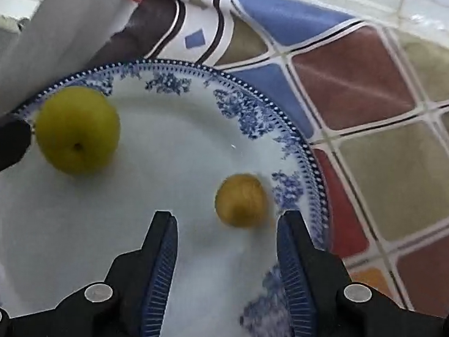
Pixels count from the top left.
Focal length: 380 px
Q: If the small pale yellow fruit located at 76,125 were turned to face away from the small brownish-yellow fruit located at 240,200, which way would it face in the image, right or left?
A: left
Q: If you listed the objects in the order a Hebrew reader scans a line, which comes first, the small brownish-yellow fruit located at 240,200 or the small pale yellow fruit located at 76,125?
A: the small brownish-yellow fruit
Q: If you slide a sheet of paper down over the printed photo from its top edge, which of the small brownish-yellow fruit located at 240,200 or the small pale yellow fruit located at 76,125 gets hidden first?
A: the small pale yellow fruit
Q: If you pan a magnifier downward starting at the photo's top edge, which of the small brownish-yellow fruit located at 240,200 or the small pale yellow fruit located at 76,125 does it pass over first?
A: the small pale yellow fruit
